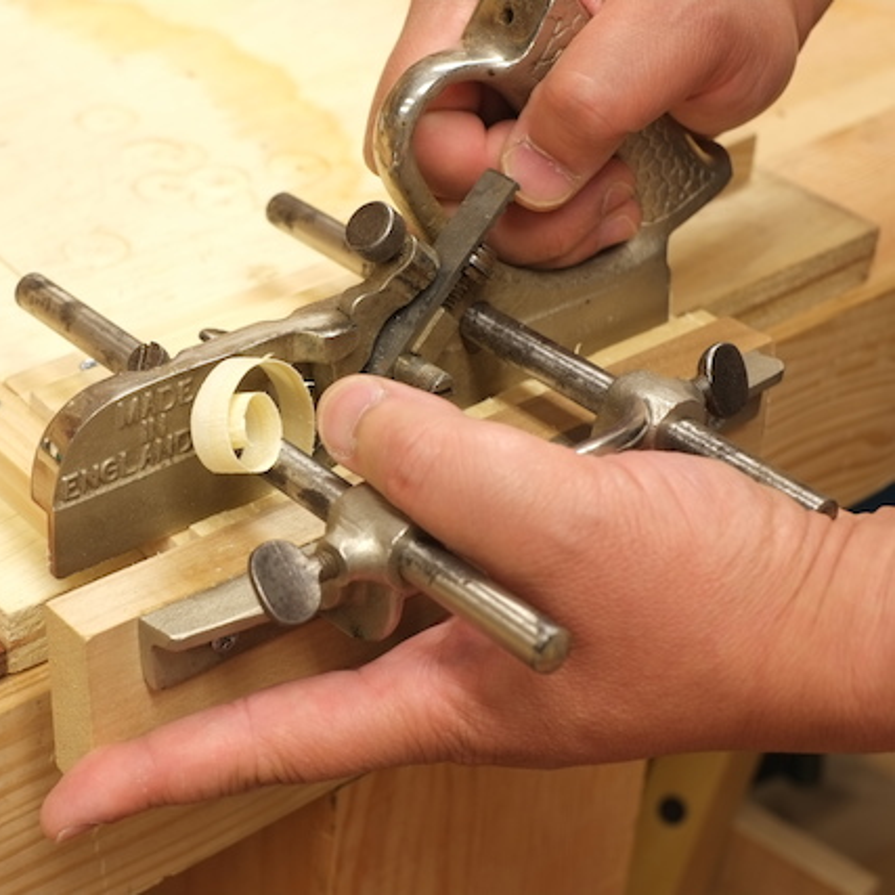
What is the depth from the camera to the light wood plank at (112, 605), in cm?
75.7
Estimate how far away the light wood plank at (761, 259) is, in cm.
93.6
